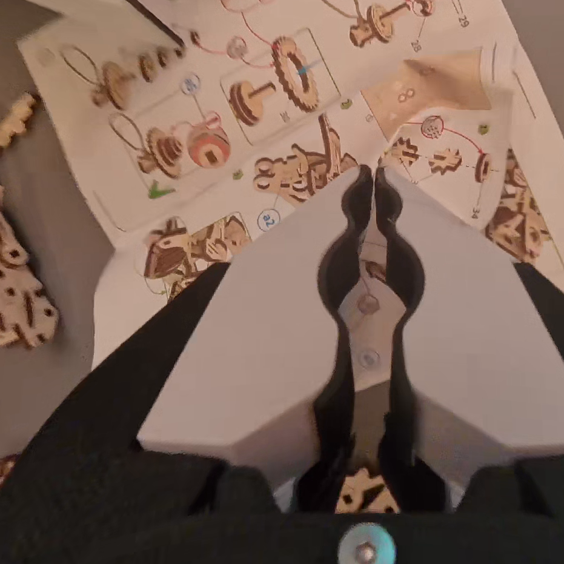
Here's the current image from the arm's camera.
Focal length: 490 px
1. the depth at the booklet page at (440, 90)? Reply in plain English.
The depth is 14.8 cm.
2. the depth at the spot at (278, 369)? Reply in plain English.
The depth is 7.7 cm.
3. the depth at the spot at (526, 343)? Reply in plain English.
The depth is 7.4 cm.
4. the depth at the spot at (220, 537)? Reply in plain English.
The depth is 5.7 cm.
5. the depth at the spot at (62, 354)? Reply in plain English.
The depth is 22.9 cm.
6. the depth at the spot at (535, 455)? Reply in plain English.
The depth is 6.1 cm.
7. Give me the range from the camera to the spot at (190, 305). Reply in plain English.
Depth: 9.0 cm.
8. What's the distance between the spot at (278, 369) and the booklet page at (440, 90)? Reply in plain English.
Around 11.6 cm.
